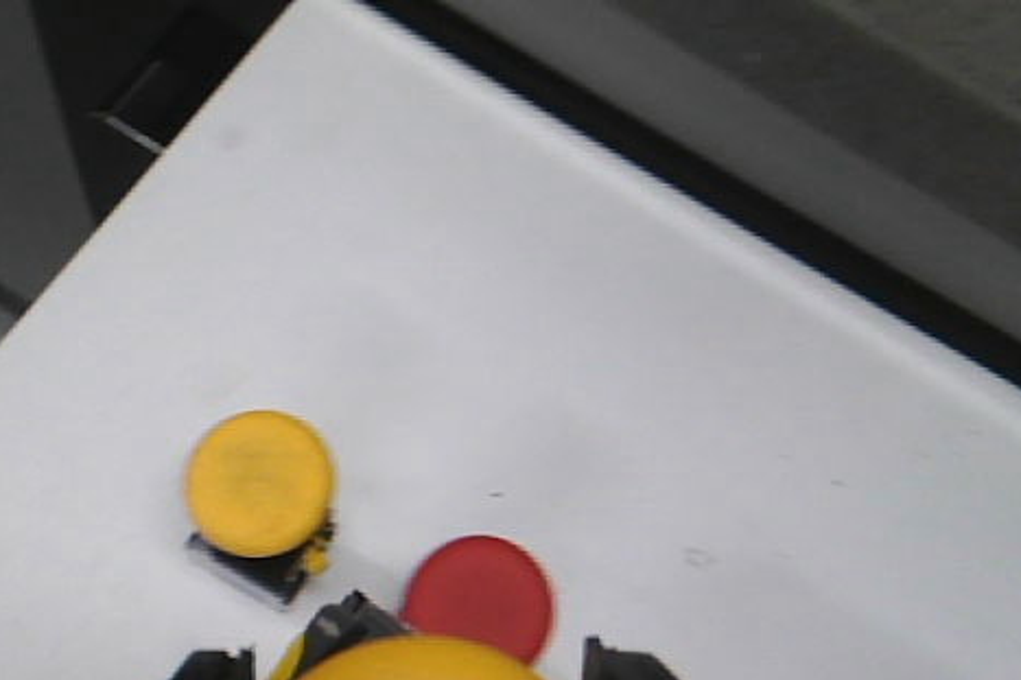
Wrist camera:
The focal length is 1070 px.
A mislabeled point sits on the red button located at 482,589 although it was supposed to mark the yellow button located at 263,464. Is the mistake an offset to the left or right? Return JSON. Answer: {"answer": "right"}
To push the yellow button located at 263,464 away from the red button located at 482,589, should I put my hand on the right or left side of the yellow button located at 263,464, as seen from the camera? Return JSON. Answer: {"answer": "right"}
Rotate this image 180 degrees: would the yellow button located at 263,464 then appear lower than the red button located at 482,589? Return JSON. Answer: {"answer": "yes"}
